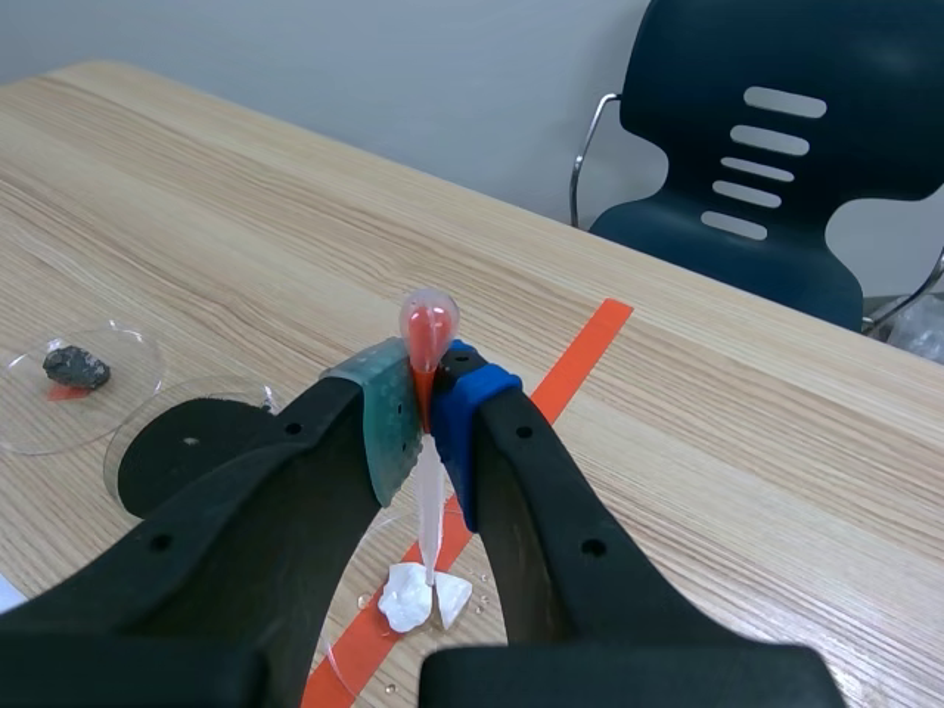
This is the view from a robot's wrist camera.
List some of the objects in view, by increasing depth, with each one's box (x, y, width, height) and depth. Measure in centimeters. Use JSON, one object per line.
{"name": "orange tape strip", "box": [301, 299, 332, 409], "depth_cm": 23.3}
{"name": "white stone", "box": [378, 563, 54, 70], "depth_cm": 23.4}
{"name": "white stone", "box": [435, 572, 37, 58], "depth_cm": 24.3}
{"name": "clear petri dish", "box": [316, 490, 188, 218], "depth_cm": 26.5}
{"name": "black disc", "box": [117, 398, 156, 120], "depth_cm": 29.8}
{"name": "clear petri dish", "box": [0, 322, 164, 132], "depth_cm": 30.5}
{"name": "black rock", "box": [43, 345, 68, 44], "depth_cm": 30.8}
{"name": "clear petri dish", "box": [103, 376, 176, 139], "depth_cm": 32.4}
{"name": "dark blue chair", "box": [571, 0, 373, 330], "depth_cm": 79.2}

